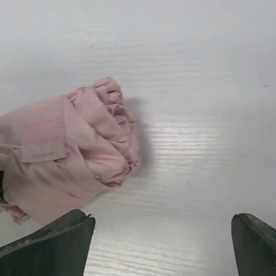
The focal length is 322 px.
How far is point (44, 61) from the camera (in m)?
0.29
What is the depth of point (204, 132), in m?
0.27
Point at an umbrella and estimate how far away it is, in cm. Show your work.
Pixel: (68, 153)
Endpoints: (3, 178), (134, 122)
Size in the image = √((134 − 3)² + (178 − 122)²) = 142 px
Physical size ≈ 10.2 cm
Distance from the camera = focal length × physical size / size in the image = 322 × 10.2 / 142 = 23.1 cm
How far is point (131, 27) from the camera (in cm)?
28.3
